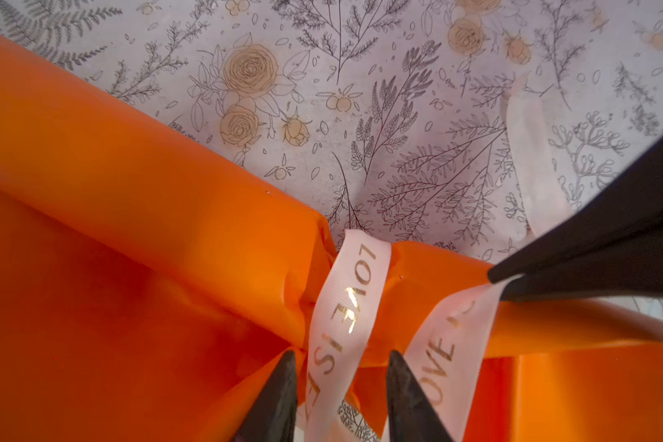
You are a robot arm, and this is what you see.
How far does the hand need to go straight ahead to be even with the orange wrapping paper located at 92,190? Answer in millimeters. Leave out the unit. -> 33
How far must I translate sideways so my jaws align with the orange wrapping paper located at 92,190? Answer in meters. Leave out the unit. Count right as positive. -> -0.091
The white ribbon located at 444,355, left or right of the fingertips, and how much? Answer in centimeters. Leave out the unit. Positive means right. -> +3.5
